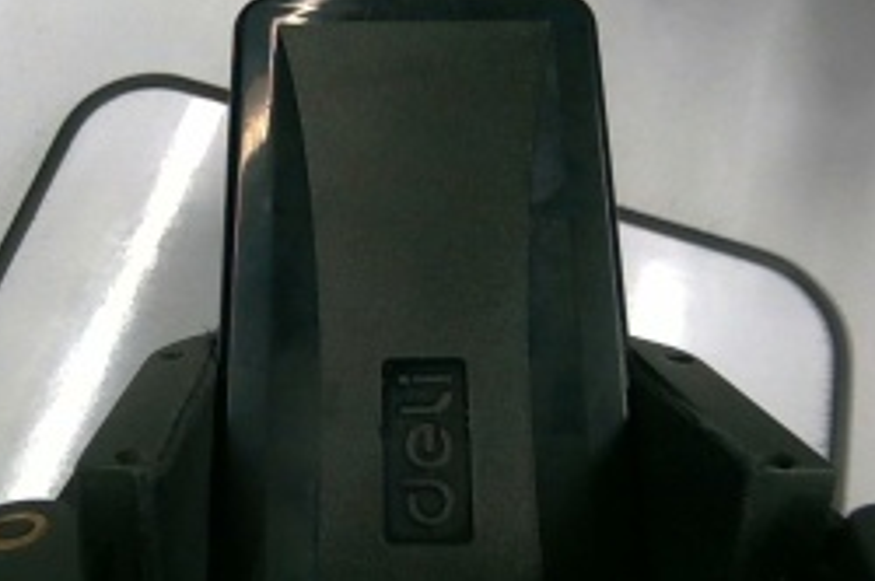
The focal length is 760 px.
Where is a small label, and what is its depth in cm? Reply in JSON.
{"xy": [425, 386], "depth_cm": 8.0}
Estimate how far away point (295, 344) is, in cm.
8.1
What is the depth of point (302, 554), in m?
0.08
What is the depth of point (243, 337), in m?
0.08
